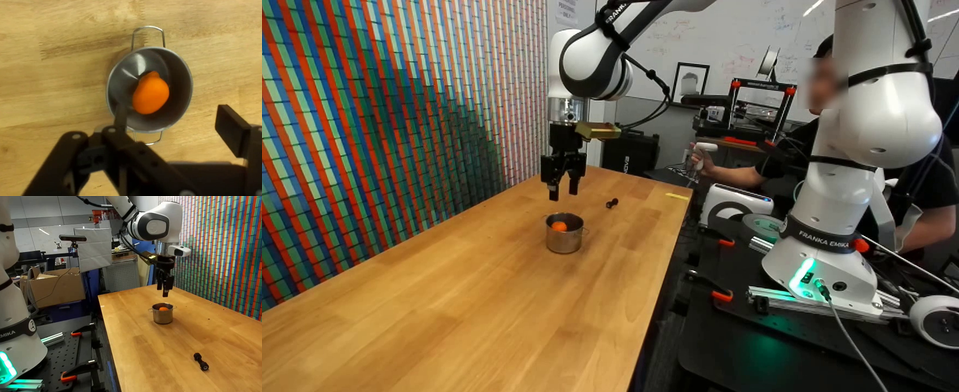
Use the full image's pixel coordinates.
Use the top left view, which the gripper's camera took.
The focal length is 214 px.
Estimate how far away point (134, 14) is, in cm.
27.0
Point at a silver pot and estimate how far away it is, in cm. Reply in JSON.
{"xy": [182, 83], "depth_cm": 25.7}
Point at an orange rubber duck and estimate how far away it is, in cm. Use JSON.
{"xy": [151, 95], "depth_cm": 25.6}
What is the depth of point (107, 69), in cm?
28.2
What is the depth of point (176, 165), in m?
0.096
